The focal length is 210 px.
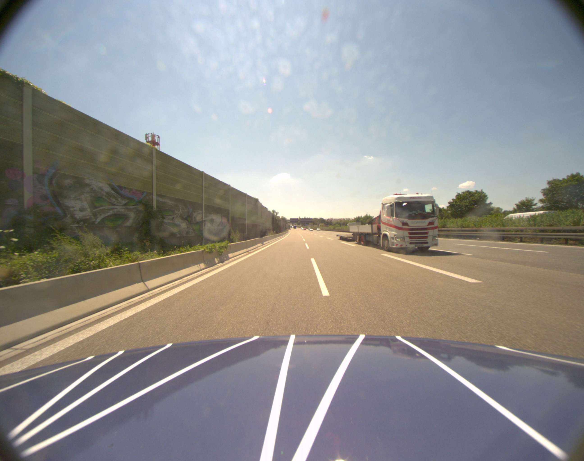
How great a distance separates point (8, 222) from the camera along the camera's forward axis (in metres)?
4.89

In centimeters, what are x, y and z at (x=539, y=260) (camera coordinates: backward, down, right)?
(-877, 118, 1055)

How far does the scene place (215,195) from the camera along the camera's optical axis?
14711mm

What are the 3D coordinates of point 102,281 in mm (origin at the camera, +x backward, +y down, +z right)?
(-4492, 1063, -4177)

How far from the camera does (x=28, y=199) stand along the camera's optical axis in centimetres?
519

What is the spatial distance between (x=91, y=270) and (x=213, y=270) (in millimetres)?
4580

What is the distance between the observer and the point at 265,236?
28240 millimetres

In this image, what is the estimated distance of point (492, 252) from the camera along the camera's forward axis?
451 inches

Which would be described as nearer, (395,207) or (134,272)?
(134,272)

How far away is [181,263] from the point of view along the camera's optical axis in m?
7.42

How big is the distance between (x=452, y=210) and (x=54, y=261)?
65.3 m

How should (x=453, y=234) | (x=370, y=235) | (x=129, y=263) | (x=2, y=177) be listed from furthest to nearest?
(x=453, y=234), (x=370, y=235), (x=129, y=263), (x=2, y=177)

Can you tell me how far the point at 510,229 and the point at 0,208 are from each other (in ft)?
86.6

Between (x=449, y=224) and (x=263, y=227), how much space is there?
77.8ft

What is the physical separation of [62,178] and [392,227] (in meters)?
15.3

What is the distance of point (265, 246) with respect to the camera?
846 inches

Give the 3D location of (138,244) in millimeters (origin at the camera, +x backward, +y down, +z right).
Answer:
(-8271, 460, -6253)

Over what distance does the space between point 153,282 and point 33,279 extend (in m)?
2.19

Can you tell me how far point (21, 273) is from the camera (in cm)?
416

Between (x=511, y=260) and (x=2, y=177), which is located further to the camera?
(x=511, y=260)

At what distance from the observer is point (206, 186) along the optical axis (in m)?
13.4

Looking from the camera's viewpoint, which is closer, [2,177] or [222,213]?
[2,177]

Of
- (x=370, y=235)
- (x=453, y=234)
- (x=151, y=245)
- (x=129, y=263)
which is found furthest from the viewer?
(x=453, y=234)
